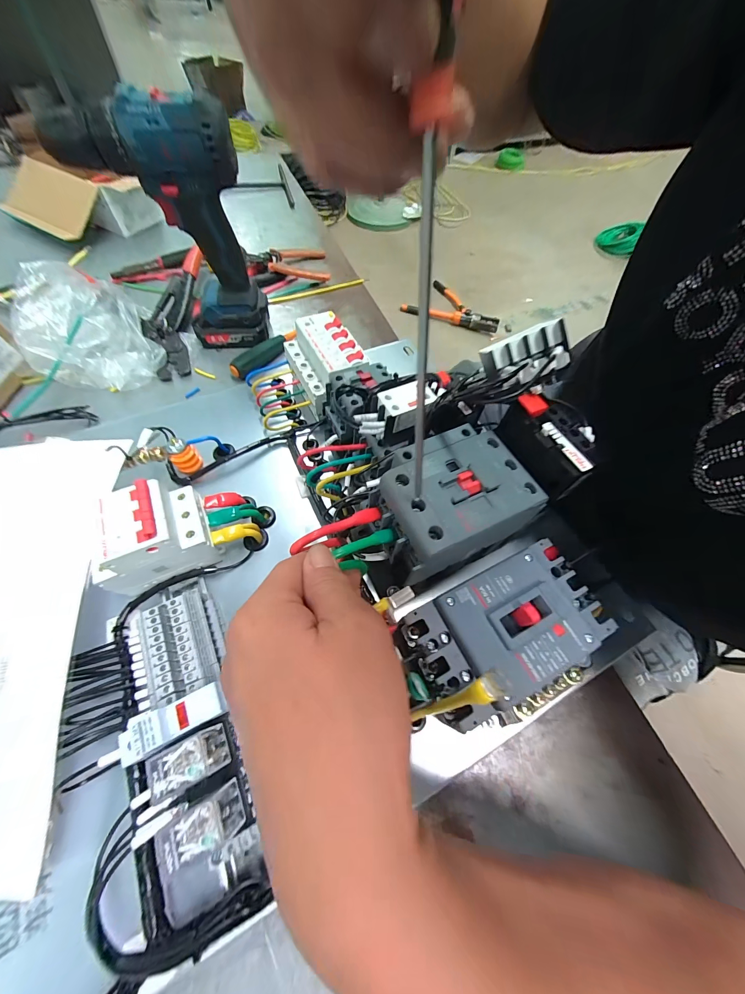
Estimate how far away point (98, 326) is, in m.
0.351
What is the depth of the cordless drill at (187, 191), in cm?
35.7
